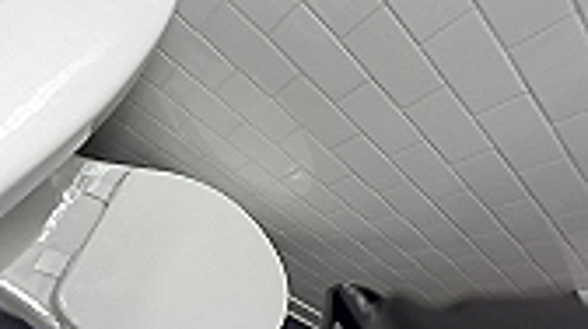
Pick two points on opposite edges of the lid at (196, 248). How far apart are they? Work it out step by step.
True size ≈ 37.6 cm
Edges: (85, 248), (271, 248)
Apparent size = 271 − 85 = 186 px
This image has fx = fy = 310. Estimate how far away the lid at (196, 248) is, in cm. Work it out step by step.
Distance = focal length × true size ÷ apparent size = 310 × 37.6 ÷ 186 = 62.7 cm
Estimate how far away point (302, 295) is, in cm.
112.6
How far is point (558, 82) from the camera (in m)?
0.42
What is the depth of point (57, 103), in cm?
20.7
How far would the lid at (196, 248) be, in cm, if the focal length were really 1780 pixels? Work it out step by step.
Distance = focal length × true size ÷ apparent size = 1780 × 37.6 ÷ 186 = 359.8 cm
